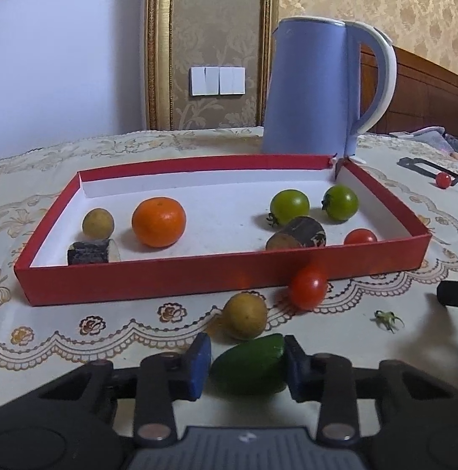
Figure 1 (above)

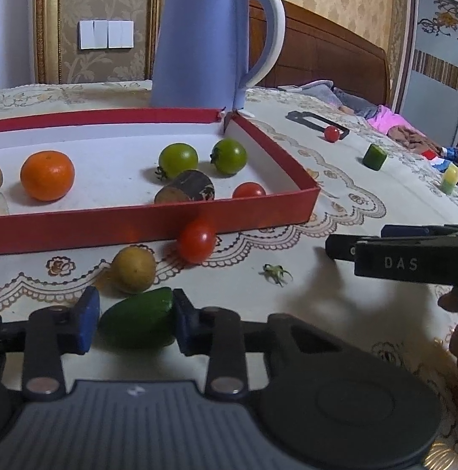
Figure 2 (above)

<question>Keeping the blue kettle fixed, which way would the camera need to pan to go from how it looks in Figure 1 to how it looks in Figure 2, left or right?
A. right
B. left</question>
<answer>A. right</answer>
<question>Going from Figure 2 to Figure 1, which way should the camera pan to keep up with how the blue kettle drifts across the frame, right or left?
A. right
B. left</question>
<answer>A. right</answer>
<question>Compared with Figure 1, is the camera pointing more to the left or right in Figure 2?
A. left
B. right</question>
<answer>B. right</answer>
